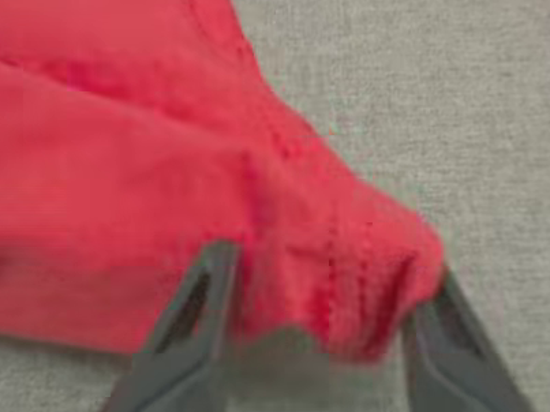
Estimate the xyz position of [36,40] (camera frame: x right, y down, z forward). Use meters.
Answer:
(-0.068, -0.047, 0.197)

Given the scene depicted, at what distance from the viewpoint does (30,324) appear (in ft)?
0.50

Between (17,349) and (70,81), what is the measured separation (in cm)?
7.6

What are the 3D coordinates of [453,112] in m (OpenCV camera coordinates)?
(0.048, -0.025, 0.176)

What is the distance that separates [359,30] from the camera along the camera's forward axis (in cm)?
20.0

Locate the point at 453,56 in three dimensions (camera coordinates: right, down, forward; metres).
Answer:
(0.051, -0.043, 0.189)

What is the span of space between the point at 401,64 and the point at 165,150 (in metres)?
0.08

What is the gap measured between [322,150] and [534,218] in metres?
0.05

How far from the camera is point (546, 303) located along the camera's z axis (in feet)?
0.46

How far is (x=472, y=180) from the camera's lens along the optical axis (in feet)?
0.53

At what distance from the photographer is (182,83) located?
0.590ft

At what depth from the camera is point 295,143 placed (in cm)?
16.1

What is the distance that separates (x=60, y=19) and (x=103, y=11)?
12mm

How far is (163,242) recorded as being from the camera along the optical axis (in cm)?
13.8

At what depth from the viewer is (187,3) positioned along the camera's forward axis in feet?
0.70

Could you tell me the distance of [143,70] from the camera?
185mm

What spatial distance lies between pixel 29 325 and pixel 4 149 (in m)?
0.05
